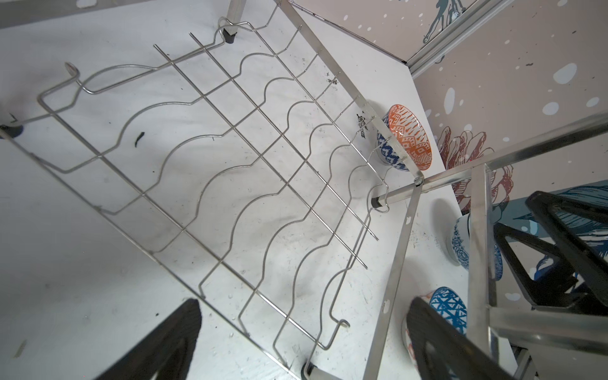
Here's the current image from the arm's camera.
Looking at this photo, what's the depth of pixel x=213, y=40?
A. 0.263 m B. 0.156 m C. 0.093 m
A
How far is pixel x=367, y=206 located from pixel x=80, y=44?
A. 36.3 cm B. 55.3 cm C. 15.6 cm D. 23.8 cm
A
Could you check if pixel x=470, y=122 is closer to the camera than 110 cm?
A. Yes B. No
A
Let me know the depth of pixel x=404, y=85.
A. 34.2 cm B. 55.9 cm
B
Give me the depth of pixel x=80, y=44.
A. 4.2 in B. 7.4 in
B
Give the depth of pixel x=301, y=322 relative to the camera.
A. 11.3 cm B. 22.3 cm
B
